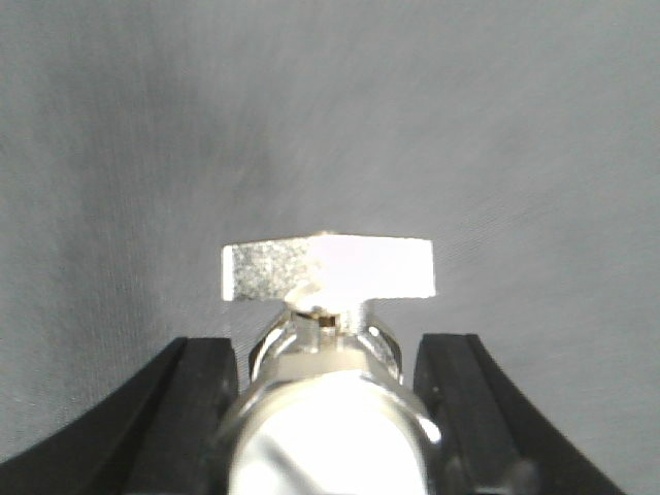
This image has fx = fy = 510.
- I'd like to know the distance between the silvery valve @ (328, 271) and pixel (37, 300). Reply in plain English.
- Around 23.8 cm.
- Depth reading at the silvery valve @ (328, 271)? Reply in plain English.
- 10.2 cm from the camera.
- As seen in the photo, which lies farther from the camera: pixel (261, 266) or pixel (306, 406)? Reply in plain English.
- The more distant is pixel (261, 266).
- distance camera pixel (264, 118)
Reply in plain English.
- The camera is 28.3 cm from pixel (264, 118).
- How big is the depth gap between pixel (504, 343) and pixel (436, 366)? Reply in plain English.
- My estimate is 18.9 cm.
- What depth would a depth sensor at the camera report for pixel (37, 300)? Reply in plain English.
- I'd say 28.0 cm.
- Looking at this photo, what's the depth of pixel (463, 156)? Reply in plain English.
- It's roughly 28.5 cm from the lens.
